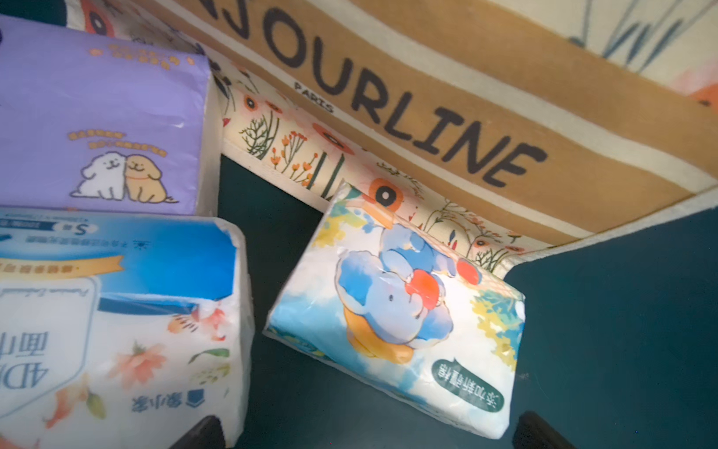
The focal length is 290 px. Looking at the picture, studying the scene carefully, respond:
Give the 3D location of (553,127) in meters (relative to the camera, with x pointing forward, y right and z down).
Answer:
(0.108, 0.072, -0.033)

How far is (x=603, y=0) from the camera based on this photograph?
0.075 m

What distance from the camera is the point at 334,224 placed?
0.505 ft

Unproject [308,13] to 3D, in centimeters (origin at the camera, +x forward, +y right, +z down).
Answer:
(10.6, -1.7, -6.8)

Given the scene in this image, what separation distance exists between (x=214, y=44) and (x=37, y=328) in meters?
0.129

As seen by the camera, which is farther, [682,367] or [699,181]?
[682,367]

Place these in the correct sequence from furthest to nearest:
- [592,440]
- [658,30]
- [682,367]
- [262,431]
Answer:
[682,367]
[592,440]
[262,431]
[658,30]

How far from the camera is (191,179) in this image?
5.58 inches

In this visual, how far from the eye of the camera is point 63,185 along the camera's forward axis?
0.413 ft

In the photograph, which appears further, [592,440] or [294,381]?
[592,440]

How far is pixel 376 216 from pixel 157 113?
0.379 feet

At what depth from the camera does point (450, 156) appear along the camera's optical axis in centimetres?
13.8

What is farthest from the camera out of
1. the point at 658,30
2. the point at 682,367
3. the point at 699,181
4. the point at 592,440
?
the point at 682,367

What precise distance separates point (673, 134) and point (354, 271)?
0.429ft

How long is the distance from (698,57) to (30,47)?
0.812ft

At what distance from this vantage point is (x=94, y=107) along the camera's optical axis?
138 millimetres

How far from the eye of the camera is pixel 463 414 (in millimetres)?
142

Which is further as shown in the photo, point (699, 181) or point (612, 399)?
point (612, 399)

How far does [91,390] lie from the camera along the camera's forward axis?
96mm

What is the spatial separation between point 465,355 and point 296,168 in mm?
156

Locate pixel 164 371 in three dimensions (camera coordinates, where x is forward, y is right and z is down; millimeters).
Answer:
(104, -68, 48)

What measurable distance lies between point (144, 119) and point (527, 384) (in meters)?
0.293

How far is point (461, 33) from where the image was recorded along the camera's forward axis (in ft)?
0.298
